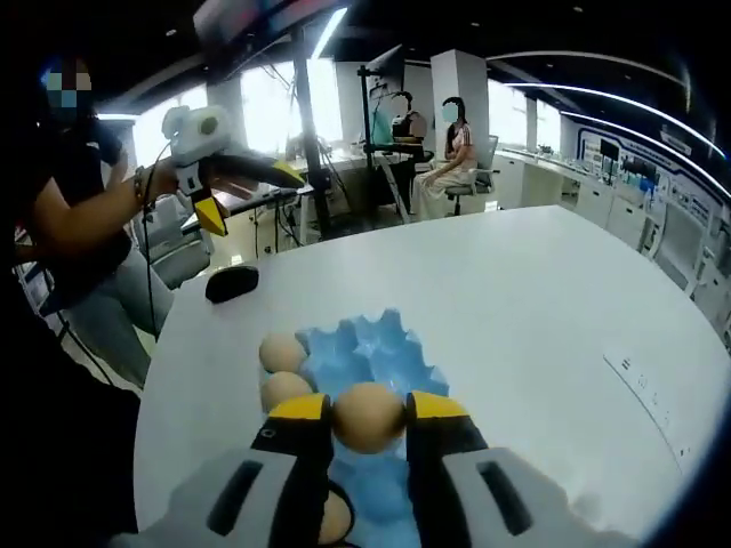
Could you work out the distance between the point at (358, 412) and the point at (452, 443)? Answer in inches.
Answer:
Somewhere around 1.8 inches.
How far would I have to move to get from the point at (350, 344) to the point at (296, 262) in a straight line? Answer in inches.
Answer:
I get 9.5 inches.
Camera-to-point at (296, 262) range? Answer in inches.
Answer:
Roughly 16.3 inches.
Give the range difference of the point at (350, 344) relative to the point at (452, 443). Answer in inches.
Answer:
I'd say 6.3 inches.
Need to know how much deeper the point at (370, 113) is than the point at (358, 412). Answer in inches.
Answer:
It's 49.3 inches deeper.
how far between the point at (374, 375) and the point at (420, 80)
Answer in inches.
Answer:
I get 200.9 inches.
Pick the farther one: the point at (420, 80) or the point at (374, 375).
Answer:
The point at (420, 80) is further.
